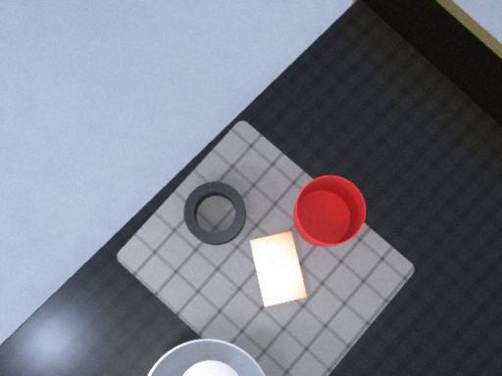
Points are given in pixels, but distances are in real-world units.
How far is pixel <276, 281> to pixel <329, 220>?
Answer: 154 millimeters
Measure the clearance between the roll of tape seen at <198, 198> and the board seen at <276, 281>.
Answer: 23 millimeters
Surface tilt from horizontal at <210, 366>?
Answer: 0 degrees
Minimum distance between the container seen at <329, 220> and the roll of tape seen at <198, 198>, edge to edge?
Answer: 88 millimeters
